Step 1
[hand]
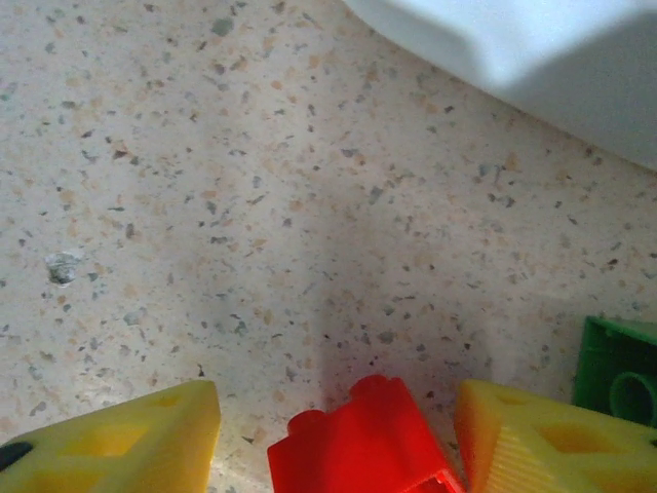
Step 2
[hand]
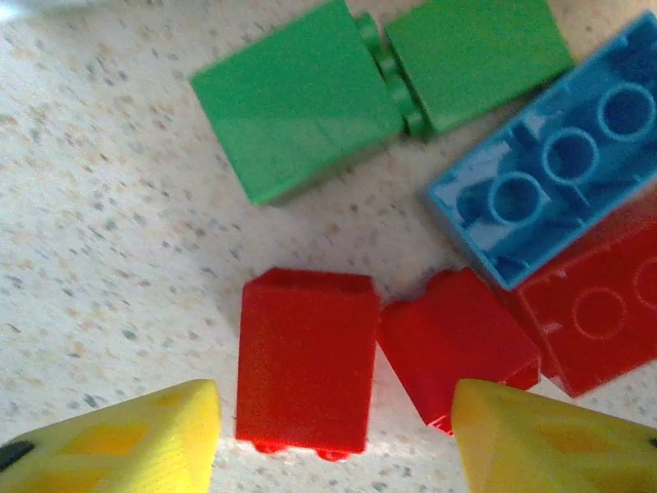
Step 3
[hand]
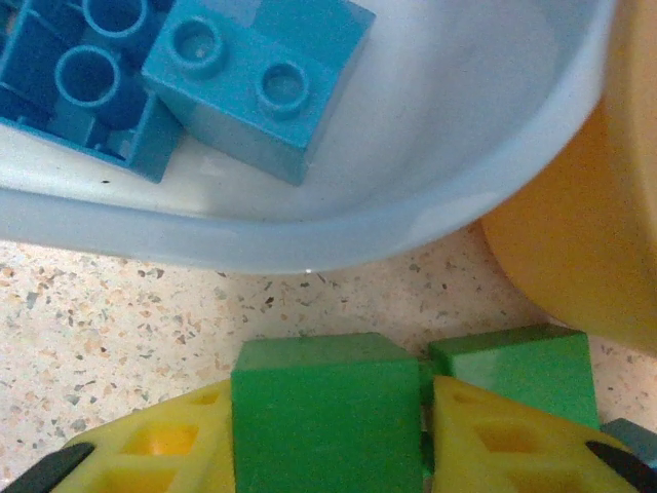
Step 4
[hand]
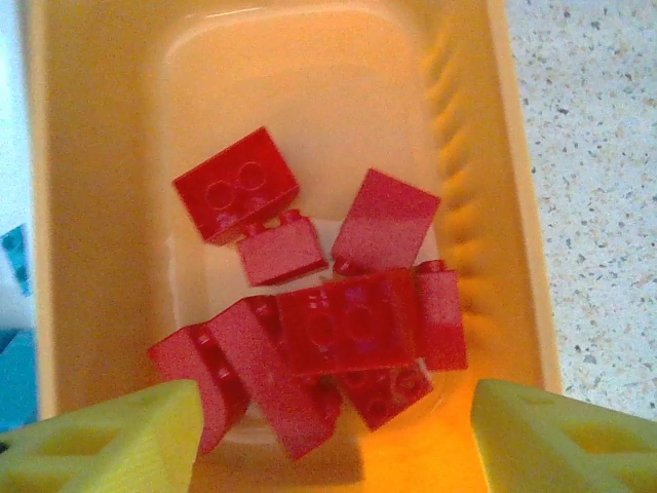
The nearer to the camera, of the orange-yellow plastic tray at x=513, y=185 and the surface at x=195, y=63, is the orange-yellow plastic tray at x=513, y=185.
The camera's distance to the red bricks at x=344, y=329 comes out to 6 inches.
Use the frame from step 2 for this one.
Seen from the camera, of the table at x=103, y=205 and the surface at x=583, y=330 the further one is the table at x=103, y=205.
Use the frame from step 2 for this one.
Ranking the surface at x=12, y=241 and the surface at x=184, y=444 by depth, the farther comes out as the surface at x=12, y=241.
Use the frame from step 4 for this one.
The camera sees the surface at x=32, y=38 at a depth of 6 inches.
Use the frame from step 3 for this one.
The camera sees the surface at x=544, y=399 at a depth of 4 inches.
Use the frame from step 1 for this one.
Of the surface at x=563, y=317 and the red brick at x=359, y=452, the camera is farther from the surface at x=563, y=317.
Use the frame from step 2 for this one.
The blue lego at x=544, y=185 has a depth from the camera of 4 inches.
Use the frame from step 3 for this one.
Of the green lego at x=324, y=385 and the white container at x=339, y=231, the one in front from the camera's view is the white container.
